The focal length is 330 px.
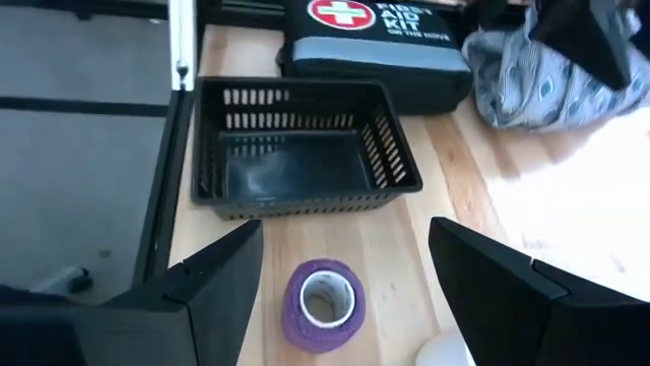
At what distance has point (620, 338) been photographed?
0.046 m

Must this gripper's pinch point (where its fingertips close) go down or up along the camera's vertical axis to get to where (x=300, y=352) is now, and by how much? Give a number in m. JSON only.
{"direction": "down", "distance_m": 0.091}

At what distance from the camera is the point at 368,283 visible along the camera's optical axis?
0.796 ft

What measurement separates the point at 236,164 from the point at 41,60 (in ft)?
5.274

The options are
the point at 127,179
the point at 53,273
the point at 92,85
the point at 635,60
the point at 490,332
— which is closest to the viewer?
the point at 490,332

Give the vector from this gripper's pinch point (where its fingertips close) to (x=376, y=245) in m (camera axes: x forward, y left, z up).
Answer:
(0.151, -0.031, -0.032)

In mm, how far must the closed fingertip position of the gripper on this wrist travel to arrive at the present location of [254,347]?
142

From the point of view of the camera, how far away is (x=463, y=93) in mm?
320

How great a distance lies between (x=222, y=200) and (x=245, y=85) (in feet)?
0.347

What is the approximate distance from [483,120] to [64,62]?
1.661 metres

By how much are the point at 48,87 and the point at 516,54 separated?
63.34 inches

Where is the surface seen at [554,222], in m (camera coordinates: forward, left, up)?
(0.303, -0.214, -0.038)

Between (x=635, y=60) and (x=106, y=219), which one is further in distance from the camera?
(x=106, y=219)

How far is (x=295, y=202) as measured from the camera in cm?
22.1

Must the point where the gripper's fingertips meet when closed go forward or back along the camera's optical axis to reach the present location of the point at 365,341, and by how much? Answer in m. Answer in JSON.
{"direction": "forward", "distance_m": 0.112}

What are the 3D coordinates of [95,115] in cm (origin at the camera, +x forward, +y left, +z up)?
(123.7, 86.4, 25.0)

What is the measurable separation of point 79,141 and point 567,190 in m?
1.408

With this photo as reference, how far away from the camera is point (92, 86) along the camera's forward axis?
131.1cm

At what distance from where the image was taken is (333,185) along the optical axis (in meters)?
0.281

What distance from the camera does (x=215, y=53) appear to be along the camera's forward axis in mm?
345

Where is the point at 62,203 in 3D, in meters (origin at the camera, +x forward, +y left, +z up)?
(1.036, 0.832, -0.072)

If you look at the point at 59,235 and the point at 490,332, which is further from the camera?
the point at 59,235

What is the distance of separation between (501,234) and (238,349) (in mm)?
269

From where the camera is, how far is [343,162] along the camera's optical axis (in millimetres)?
295

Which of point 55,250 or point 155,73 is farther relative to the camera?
point 155,73

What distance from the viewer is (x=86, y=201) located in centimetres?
105.1

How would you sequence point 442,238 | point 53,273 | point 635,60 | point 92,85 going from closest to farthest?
point 442,238, point 635,60, point 53,273, point 92,85
